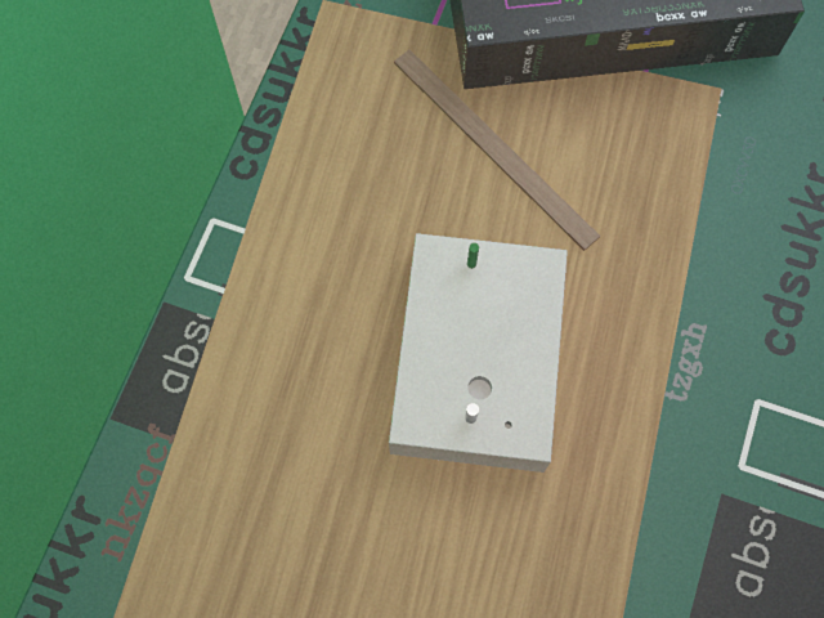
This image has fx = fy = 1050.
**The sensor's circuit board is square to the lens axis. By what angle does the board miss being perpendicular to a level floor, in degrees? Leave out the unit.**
71

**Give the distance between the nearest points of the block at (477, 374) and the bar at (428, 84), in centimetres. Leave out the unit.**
2

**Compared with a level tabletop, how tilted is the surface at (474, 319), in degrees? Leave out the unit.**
0

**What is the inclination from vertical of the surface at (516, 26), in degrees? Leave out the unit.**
90

